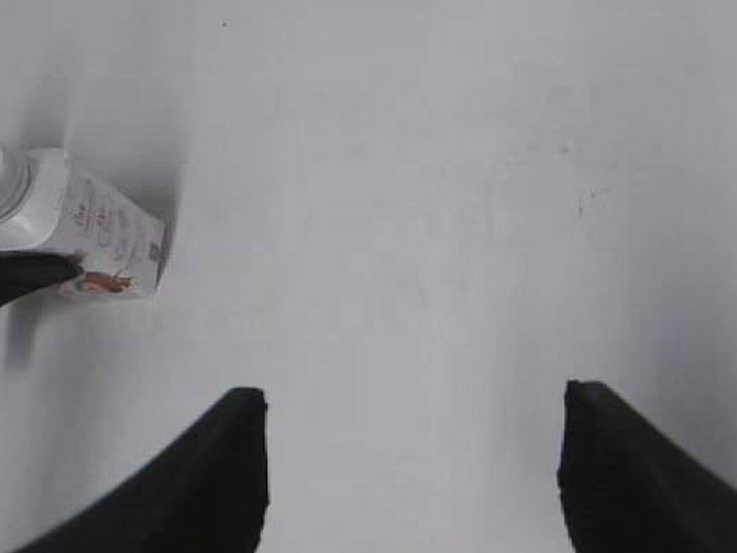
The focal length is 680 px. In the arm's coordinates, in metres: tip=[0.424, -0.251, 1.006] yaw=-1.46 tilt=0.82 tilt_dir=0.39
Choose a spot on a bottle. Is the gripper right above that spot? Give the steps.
Bottle: pixel (93, 229)
Going straight down, the gripper lands at: (541, 502)
Offset right in the image ≈ -0.218 m
Offset up in the image ≈ 0.142 m
Image right, in the arm's axes = (cos(yaw), sin(yaw)) = (cos(-1.46), sin(-1.46)) = (0.111, -0.994)
Image up, in the arm's axes = (-sin(yaw), cos(yaw)) = (0.994, 0.111)
Move = offset right × image right + offset up × image up = -0.218 × (0.111, -0.994) + 0.142 × (0.994, 0.111) = (0.117, 0.232) m
New position = tip + move = (0.424, -0.251) + (0.117, 0.232) = (0.541, -0.019) m
Length of the move = √(0.117² + 0.232²) = 0.260 m
Lined up (within 0.02 m)? 0.260 ≥ 0.02, so no
